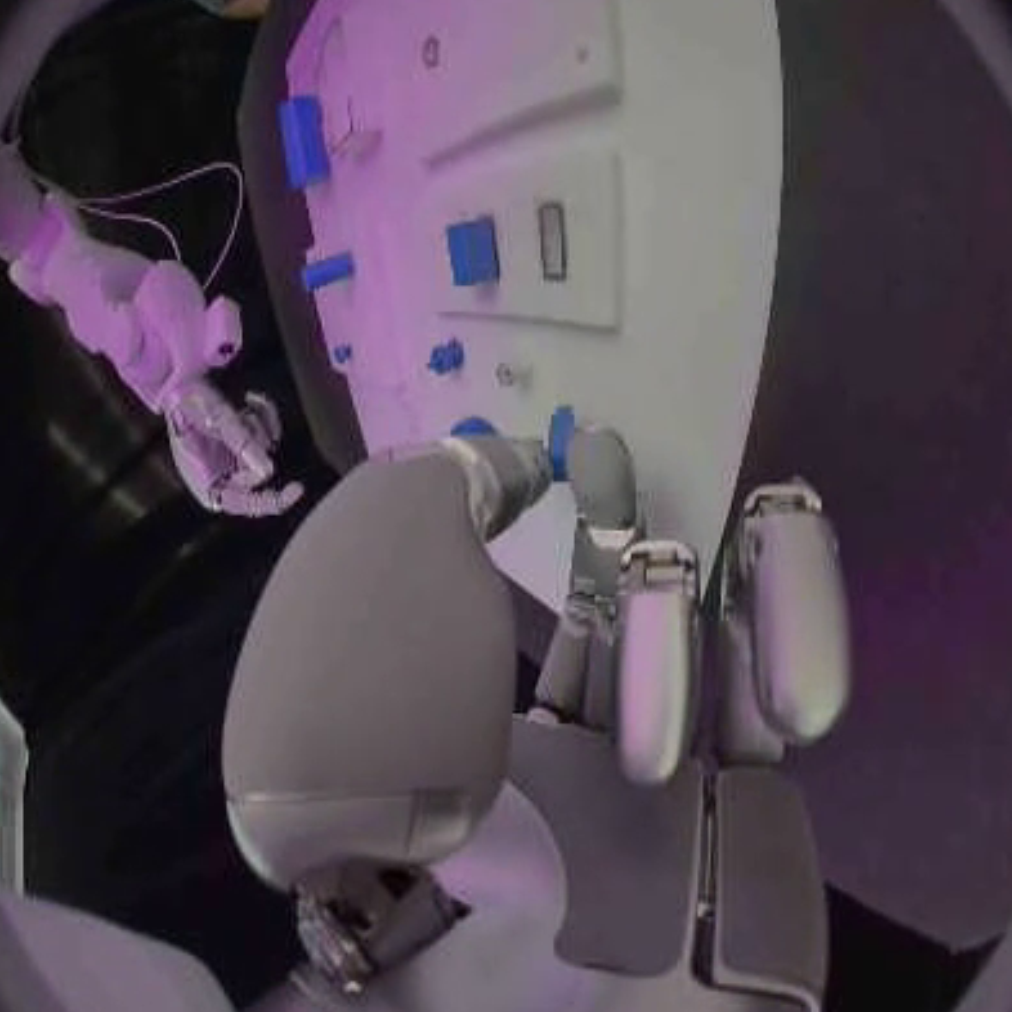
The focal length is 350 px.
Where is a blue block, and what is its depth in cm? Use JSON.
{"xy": [472, 245], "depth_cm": 12.6}
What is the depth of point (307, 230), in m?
0.277
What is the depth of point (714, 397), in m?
0.109
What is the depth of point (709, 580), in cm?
14.3
